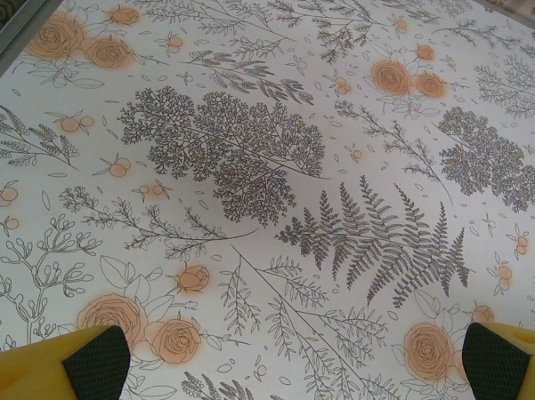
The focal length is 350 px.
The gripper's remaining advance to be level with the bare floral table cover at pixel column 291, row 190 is 17.7 centimetres.
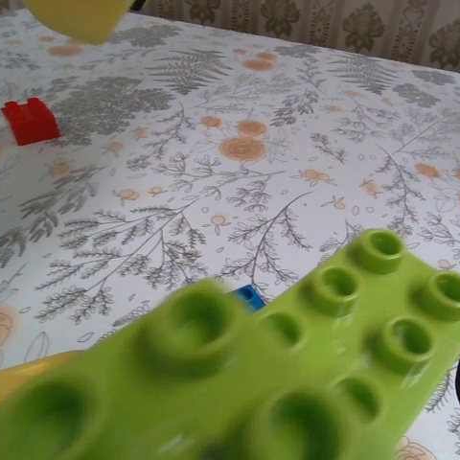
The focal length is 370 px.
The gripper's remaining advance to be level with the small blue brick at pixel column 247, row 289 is 8.3 centimetres.
